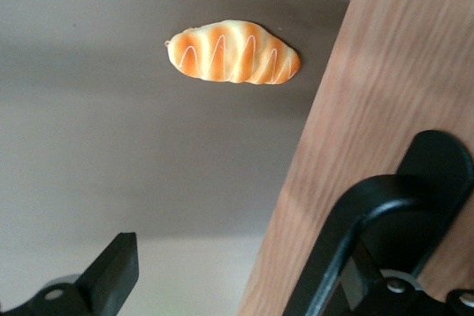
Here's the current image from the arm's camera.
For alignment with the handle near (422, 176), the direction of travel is right.
